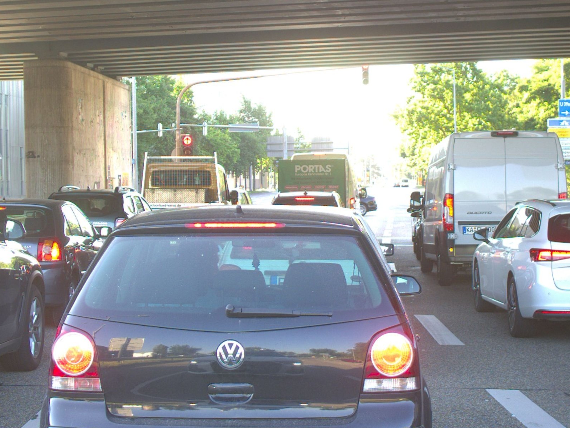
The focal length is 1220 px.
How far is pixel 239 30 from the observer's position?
2733cm

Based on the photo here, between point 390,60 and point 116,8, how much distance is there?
13178 mm

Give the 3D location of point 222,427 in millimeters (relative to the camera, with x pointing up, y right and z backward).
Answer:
(-804, -239, -4642)

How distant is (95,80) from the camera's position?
32.4 metres

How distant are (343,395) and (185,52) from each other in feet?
93.2

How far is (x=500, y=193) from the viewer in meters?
19.7

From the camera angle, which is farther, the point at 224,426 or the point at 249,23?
the point at 249,23

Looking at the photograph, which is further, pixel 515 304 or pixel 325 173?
pixel 325 173

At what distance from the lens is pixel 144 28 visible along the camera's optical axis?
2655cm

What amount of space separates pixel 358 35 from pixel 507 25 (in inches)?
140

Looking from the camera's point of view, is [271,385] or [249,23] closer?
[271,385]

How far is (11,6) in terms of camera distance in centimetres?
2298

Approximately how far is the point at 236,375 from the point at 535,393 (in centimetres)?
548

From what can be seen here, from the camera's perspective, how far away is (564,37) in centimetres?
3031

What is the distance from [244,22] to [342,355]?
2196 cm

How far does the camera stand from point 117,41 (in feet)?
101

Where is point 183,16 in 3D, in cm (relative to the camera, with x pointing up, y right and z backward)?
(407, -212, -2540)

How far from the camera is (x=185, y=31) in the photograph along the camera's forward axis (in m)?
27.6

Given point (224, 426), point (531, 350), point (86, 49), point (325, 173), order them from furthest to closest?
point (86, 49) → point (325, 173) → point (531, 350) → point (224, 426)

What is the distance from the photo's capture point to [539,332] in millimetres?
12886

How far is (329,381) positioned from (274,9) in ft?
65.3

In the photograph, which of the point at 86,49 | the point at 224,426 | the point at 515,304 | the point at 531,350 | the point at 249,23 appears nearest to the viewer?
the point at 224,426

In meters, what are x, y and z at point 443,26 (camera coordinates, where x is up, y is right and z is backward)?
(4.41, 3.78, -29.07)
